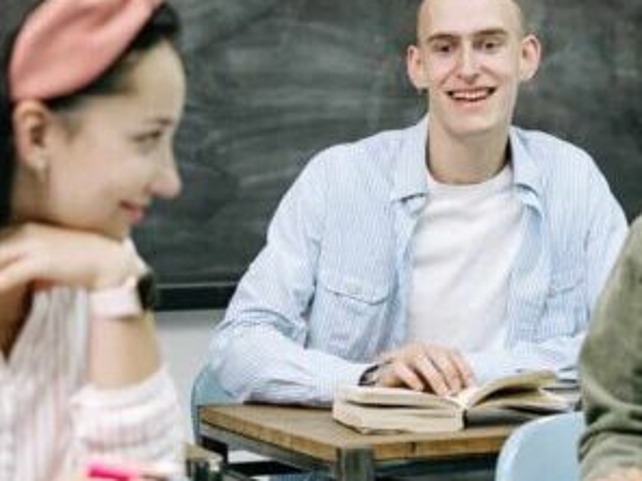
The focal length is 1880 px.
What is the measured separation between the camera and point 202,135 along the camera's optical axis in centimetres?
471

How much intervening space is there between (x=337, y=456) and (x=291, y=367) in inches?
25.6

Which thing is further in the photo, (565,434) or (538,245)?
(538,245)

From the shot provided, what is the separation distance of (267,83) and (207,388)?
50.0 inches

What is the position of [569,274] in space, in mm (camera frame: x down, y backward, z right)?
(67, -3750, 496)

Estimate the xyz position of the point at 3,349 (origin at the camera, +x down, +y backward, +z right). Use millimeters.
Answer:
(106, -1826, -308)

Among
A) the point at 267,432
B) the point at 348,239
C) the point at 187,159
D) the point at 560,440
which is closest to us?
the point at 560,440

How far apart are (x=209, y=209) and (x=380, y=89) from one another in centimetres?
56

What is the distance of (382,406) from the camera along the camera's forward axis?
3.02m

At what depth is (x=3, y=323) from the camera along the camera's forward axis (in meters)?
1.82

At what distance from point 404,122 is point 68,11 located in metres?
3.21

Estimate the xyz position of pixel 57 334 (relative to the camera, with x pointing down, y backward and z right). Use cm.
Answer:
(9, -183, -26)

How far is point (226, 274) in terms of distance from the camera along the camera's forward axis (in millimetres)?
4738

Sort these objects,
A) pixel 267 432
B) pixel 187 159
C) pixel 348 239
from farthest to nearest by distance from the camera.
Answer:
pixel 187 159
pixel 348 239
pixel 267 432

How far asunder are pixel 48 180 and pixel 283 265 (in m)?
1.96

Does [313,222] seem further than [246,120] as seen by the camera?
No

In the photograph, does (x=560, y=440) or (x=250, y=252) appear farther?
(x=250, y=252)

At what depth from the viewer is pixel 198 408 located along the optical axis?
3533mm

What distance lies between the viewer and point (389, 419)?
2.96m

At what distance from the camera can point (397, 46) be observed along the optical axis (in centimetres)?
490

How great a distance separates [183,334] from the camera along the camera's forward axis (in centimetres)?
475

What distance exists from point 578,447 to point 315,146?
7.80 ft

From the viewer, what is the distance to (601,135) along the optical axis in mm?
5149
